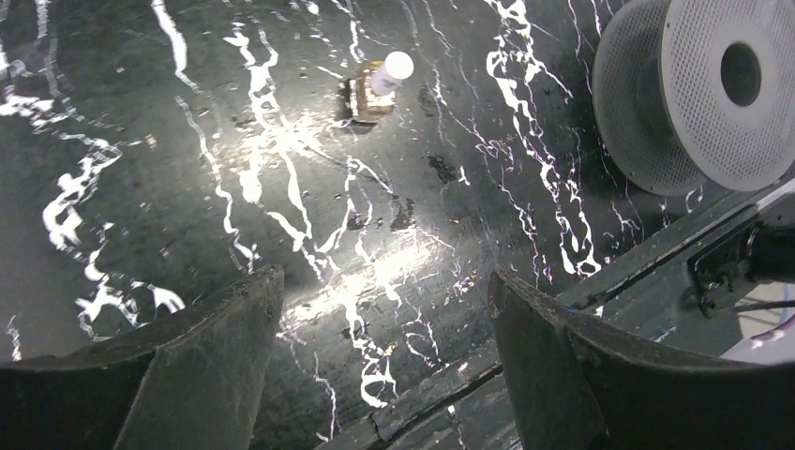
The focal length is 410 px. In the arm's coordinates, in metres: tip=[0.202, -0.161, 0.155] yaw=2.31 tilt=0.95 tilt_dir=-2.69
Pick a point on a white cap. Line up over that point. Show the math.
White cap: at (396, 69)
Going straight down, the gripper lands at: (312, 257)
Gap right in the image ≈ 0.033 m
Gap up in the image ≈ 0.108 m
Image right, in the arm's axes = (cos(yaw), sin(yaw)) = (cos(2.31), sin(2.31)) = (-0.674, 0.739)
Image up, in the arm's axes = (-sin(yaw), cos(yaw)) = (-0.739, -0.674)
Move = gap right × image right + gap up × image up = 0.033 × (-0.674, 0.739) + 0.108 × (-0.739, -0.674) = (-0.102, -0.048) m
Goal = tip + move = (0.202, -0.161) + (-0.102, -0.048) = (0.100, -0.209) m
Length of the move = √((-0.102)² + (-0.048)²) = 0.113 m
Lined up already (within 0.02 m)? 0.113 ≥ 0.02, so no
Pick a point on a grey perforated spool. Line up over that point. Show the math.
Grey perforated spool: at (652, 159)
Going straight down, the gripper lands at: (312, 257)
Gap right in the image ≈ 0.329 m
Gap up in the image ≈ 0.089 m
Image right, in the arm's axes = (cos(yaw), sin(yaw)) = (cos(2.31), sin(2.31)) = (-0.674, 0.739)
Image up, in the arm's axes = (-sin(yaw), cos(yaw)) = (-0.739, -0.674)
Move = gap right × image right + gap up × image up = 0.329 × (-0.674, 0.739) + 0.089 × (-0.739, -0.674) = (-0.288, 0.183) m
Goal = tip + move = (0.202, -0.161) + (-0.288, 0.183) = (-0.086, 0.022) m
Length of the move = √((-0.288)² + 0.183²) = 0.341 m
Lined up already (within 0.02 m)? 0.341 ≥ 0.02, so no
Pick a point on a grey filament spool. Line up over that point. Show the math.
Grey filament spool: at (694, 65)
Going straight down, the gripper lands at: (312, 257)
Gap right in the image ≈ 0.286 m
Gap up in the image ≈ 0.149 m
Image right, in the arm's axes = (cos(yaw), sin(yaw)) = (cos(2.31), sin(2.31)) = (-0.674, 0.739)
Image up, in the arm's axes = (-sin(yaw), cos(yaw)) = (-0.739, -0.674)
Move = gap right × image right + gap up × image up = 0.286 × (-0.674, 0.739) + 0.149 × (-0.739, -0.674) = (-0.303, 0.111) m
Goal = tip + move = (0.202, -0.161) + (-0.303, 0.111) = (-0.101, -0.050) m
Length of the move = √((-0.303)² + 0.111²) = 0.323 m
Lined up already (within 0.02 m)? 0.323 ≥ 0.02, so no
